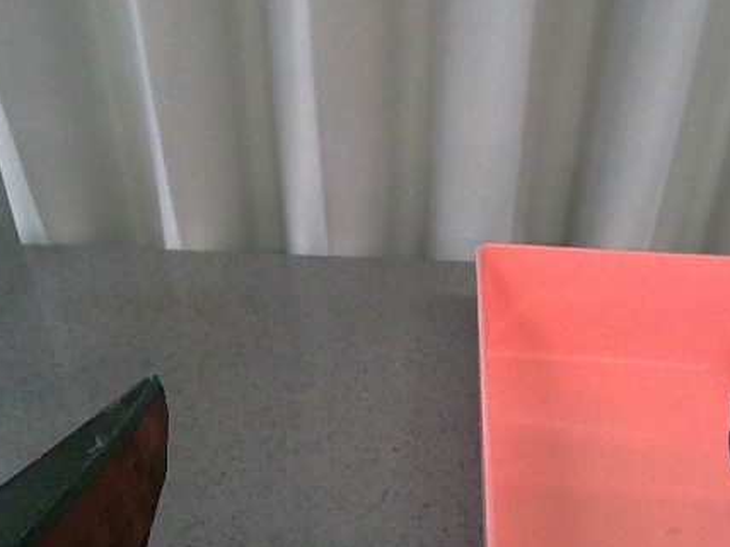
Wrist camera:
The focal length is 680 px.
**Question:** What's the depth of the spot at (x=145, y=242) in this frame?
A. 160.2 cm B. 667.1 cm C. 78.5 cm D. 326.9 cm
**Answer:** C. 78.5 cm

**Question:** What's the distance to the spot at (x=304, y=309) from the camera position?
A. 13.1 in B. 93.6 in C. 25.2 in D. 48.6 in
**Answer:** C. 25.2 in

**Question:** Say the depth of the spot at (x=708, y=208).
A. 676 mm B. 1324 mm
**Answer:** A. 676 mm

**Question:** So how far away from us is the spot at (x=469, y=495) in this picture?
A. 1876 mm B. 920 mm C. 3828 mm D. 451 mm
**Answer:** D. 451 mm

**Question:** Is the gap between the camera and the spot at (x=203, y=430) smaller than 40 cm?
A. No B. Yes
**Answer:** A. No

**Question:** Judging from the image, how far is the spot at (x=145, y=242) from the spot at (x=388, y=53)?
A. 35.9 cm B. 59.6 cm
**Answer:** A. 35.9 cm

